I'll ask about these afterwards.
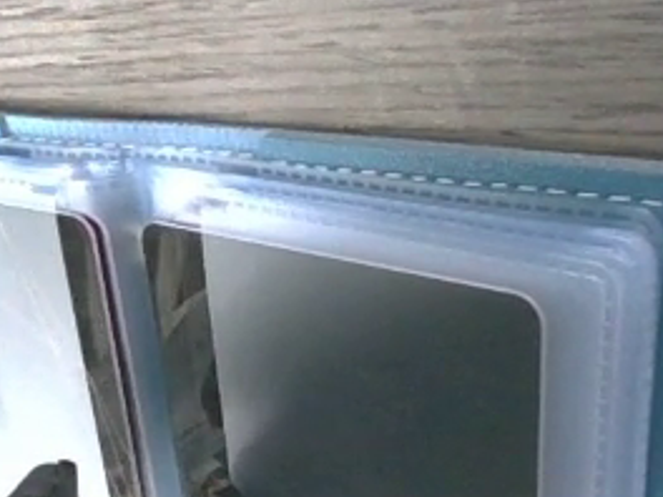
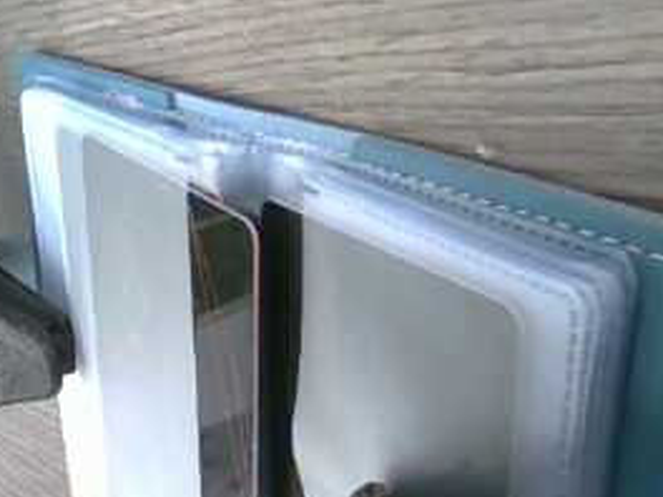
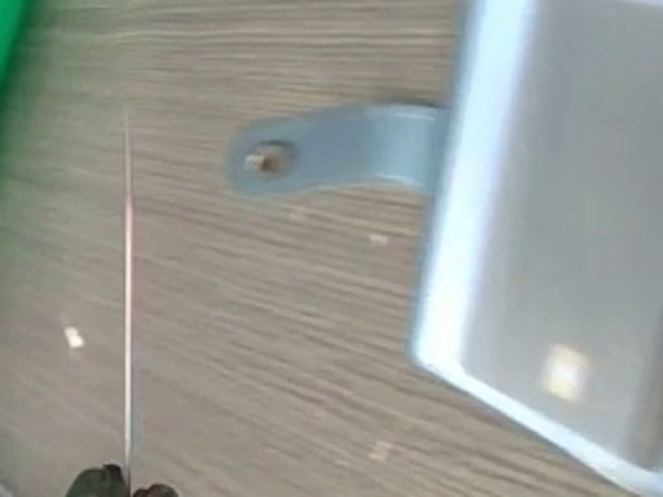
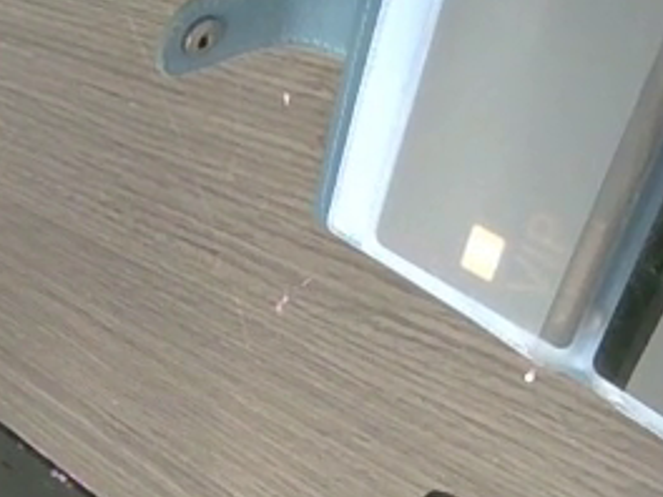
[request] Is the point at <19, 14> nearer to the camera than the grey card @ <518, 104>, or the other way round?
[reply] Depth-wise, of the grey card @ <518, 104> and the point at <19, 14>, the nearer is the grey card @ <518, 104>.
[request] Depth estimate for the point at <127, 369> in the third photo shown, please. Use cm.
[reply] The camera depth at the point at <127, 369> in the third photo shown is 41.0cm.
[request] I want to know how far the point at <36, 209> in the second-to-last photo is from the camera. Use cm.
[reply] The camera sees the point at <36, 209> in the second-to-last photo at a depth of 46.5cm.
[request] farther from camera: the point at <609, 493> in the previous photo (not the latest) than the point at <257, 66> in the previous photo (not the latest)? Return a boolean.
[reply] false
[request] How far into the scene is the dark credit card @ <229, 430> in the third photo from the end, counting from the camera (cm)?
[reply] The dark credit card @ <229, 430> in the third photo from the end lies at roughly 17.1cm from the camera.
